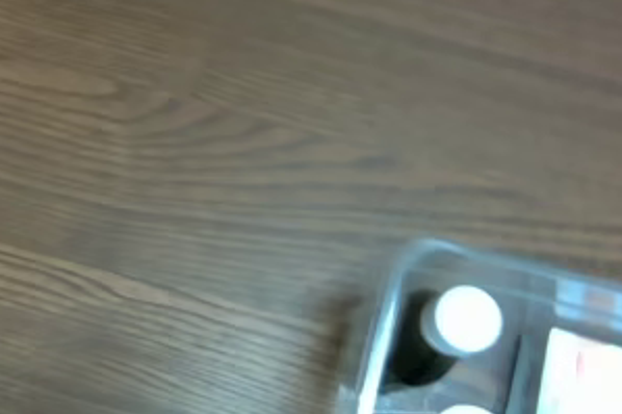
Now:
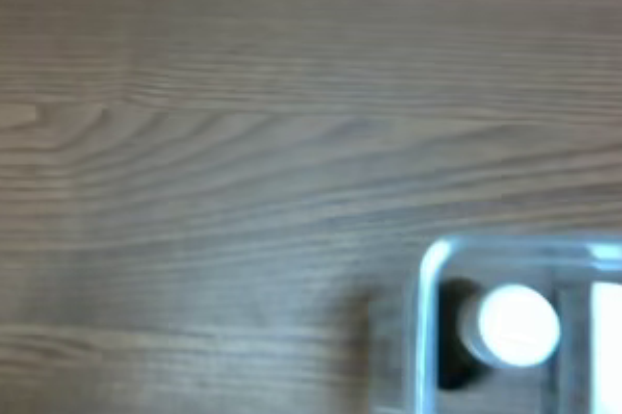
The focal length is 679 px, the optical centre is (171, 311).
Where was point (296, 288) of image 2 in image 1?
[300, 283]
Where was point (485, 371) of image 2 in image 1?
[437, 370]
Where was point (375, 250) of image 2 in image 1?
[375, 268]
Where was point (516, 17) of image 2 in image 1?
[539, 102]
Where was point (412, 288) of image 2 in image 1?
[386, 276]
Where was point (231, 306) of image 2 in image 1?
[241, 286]
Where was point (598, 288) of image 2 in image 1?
[555, 333]
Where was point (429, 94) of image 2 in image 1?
[451, 149]
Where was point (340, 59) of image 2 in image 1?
[380, 102]
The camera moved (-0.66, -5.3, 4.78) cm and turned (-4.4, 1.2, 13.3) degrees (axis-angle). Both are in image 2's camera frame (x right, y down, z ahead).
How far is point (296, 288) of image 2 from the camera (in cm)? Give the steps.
Same point in image 1: (300, 283)
Lens distortion: small
Without the rotation = (300, 283) rotated by (4.4, -1.2, -13.3) degrees = (270, 204)
Disparity in y = 204 - 288 = -84 px
Pixels from centre = 204 - 311 = -107 px
Depth = (focal length × move down - pixels from centre × move ahead) / disparity = (679 × (-5.3) - (-107) × 4.78) / (-84) = (-3598.7 - (-511.46)) / (-84) = -3087.24 / (-84) = 36.8 cm
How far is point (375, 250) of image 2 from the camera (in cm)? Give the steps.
Same point in image 1: (375, 268)
Lens distortion: small
Without the rotation = (375, 268) rotated by (4.4, -1.2, -13.3) degrees = (340, 172)
Disparity in y = 172 - 250 = -78 px
Pixels from centre = 172 - 311 = -139 px
Depth = (focal length × move down - pixels from centre × move ahead) / disparity = (679 × (-5.3) - (-139) × 4.78) / (-78) = (-3598.7 - (-664.42)) / (-78) = -2934.28 / (-78) = 37.6 cm
